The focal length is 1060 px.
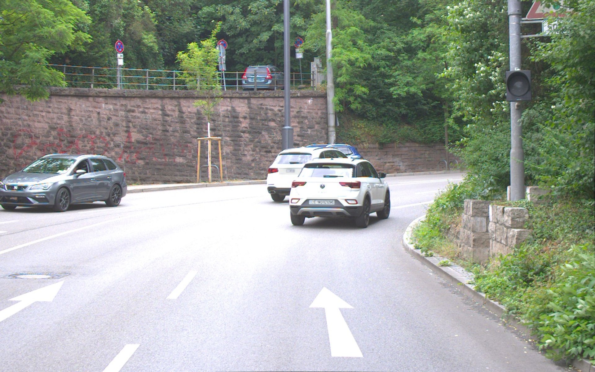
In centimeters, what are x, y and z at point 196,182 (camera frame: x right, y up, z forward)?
(-403, -2, 4291)

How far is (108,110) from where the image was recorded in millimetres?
41231

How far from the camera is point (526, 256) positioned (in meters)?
11.3

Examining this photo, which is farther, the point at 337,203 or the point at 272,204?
the point at 272,204

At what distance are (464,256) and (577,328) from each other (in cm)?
829

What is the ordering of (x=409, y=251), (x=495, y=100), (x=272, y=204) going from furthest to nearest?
(x=272, y=204) → (x=495, y=100) → (x=409, y=251)

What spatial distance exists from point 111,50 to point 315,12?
53.5ft

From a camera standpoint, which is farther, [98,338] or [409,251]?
[409,251]

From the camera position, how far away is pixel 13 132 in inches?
1464

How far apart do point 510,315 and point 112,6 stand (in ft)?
142

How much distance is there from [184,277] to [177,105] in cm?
3048

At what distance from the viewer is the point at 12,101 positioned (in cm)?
3507

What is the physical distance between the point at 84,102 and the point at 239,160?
8.50 metres

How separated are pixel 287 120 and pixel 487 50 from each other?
28.1 metres

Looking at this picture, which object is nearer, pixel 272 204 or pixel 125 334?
pixel 125 334

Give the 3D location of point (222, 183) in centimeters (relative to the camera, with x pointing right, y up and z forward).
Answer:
(-275, -4, 4010)

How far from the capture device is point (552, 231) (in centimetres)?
1287

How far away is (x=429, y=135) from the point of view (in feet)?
177

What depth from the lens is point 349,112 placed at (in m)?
52.2

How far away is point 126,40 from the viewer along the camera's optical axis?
5182cm

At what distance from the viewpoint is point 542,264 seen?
37.4 feet

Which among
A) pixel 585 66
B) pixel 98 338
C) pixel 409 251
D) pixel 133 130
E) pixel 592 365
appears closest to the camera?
pixel 592 365

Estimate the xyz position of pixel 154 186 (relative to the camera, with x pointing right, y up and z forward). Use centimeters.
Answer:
(-517, -14, 3887)
